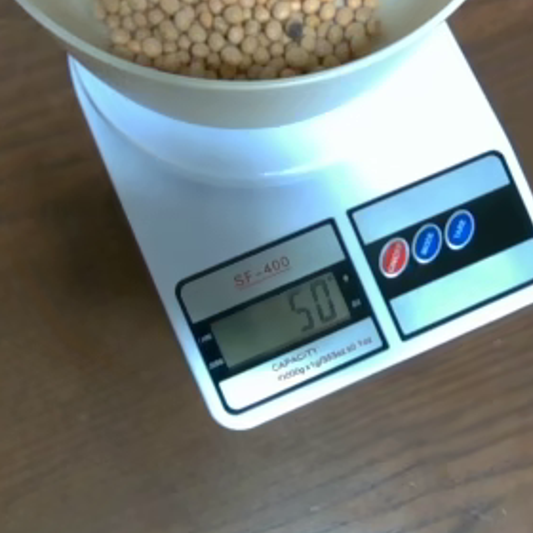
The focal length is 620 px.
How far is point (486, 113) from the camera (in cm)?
24.8
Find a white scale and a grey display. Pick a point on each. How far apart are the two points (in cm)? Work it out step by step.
White scale: pixel (345, 235), depth ≈ 24.3 cm
Grey display: pixel (290, 316), depth ≈ 24.1 cm
Gap across the image ≈ 3.9 cm
Depth gap = 24.3 - 24.1 = 0.2 cm
Distance = √(gap across the image² + depth gap²) = √(3.9² + 0.2²) = 3.9 cm
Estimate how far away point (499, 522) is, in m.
0.25
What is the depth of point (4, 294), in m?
0.26
